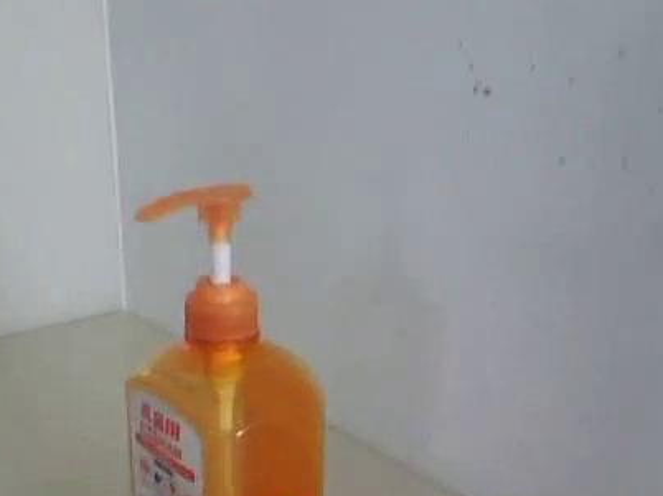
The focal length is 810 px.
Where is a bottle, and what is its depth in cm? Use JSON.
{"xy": [226, 409], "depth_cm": 36.6}
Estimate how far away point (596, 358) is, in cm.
51.0
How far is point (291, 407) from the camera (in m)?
0.388
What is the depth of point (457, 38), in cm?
53.2
